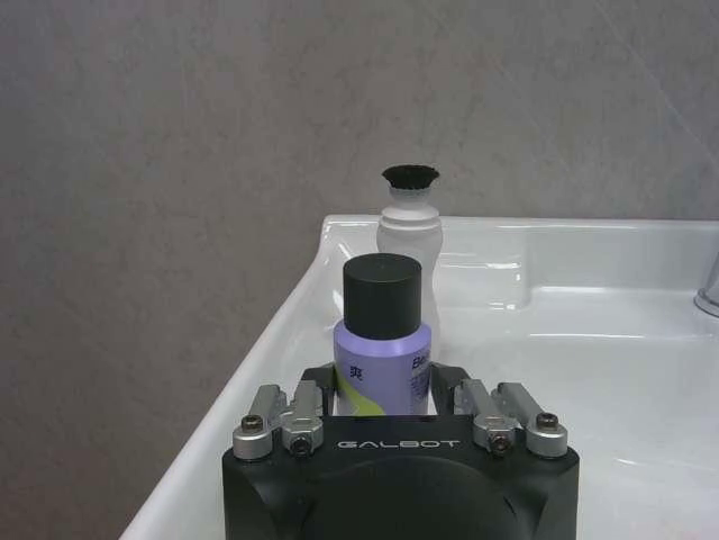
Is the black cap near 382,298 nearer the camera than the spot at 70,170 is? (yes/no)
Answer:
Yes.
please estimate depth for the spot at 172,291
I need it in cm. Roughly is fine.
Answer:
Around 56 centimeters.
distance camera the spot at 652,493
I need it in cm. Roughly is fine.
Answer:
Around 35 centimeters.
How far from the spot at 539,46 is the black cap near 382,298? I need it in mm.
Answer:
Around 359 millimeters.
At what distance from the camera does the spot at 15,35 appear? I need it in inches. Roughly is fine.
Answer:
Around 18 inches.
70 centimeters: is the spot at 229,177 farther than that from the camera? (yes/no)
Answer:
No.
